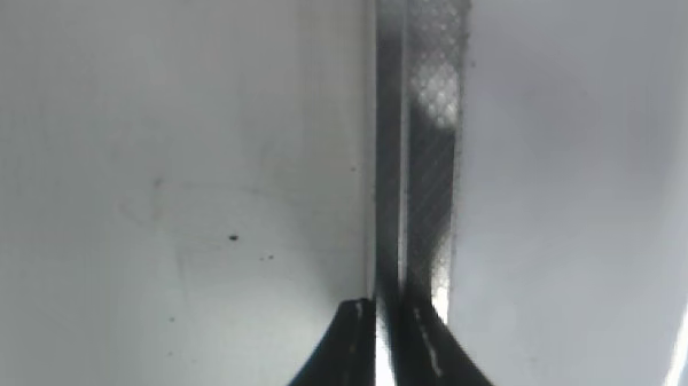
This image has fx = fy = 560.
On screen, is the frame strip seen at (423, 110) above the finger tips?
yes

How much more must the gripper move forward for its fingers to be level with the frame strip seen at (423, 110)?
0.3 in

